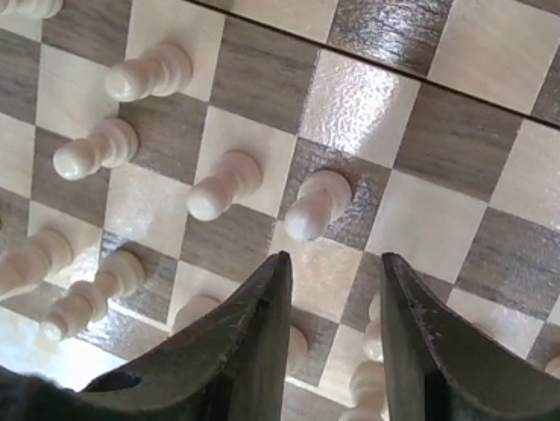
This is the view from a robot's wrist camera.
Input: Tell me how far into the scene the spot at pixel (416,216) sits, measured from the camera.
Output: approximately 18.1 cm
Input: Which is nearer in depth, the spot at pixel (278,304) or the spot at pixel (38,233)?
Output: the spot at pixel (278,304)
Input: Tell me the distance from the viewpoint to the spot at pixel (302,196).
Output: approximately 17.5 cm
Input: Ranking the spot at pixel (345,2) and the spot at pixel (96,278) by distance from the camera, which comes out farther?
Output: the spot at pixel (96,278)
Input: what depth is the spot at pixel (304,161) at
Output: approximately 18.7 cm
